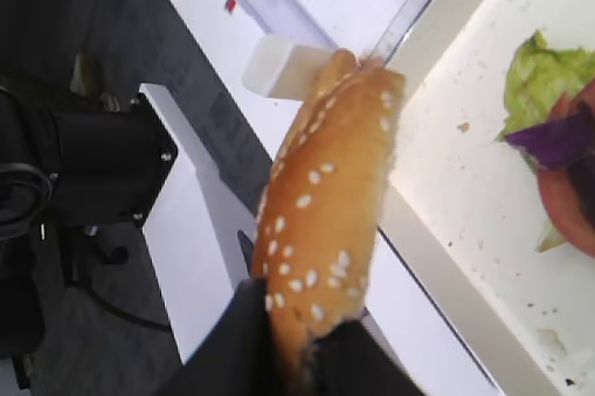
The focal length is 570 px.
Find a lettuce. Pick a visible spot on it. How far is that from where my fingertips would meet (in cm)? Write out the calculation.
Where the fingertips would meet: at (291, 325), depth: about 11.9 cm
Lettuce: at (540, 81), depth: about 23.2 cm
Ahead = object depth - fingertip depth = 23.2 - 11.9 = 11.3 cm
Right of the fingertips: about 10.0 cm
Down from the fingertips: about -6.8 cm
Total distance = sqrt(ahead^2 + right^2 + down^2) = sqrt(11.3^2 + 10.0^2 + (-6.8)^2) = 16.6 cm
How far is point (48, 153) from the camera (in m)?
0.406
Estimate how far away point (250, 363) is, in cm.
8.7
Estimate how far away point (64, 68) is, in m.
2.564
